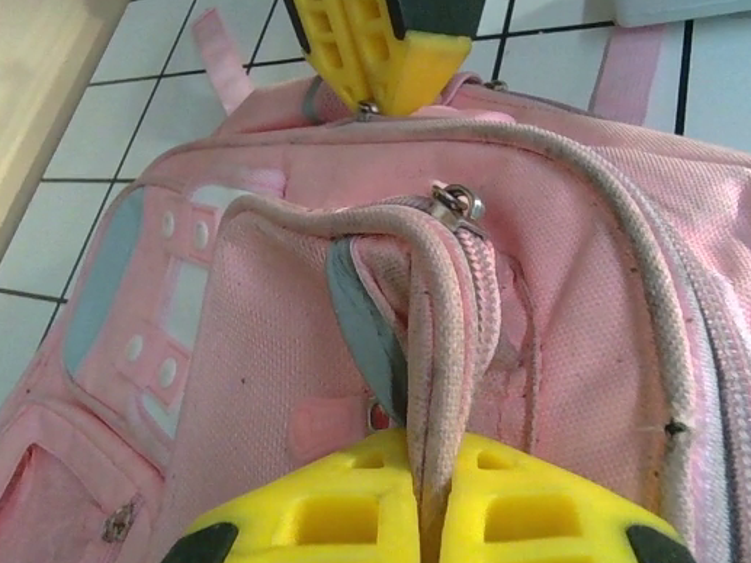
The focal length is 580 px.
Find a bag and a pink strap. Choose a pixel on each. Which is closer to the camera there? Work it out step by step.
Bag: pixel (648, 318), depth ≈ 11.4 cm
Pink strap: pixel (632, 51), depth ≈ 30.0 cm
Compare the depths: 11.4 < 30.0
Closer: bag
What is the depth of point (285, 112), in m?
0.267
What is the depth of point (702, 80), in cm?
27.7
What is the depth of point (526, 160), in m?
0.148
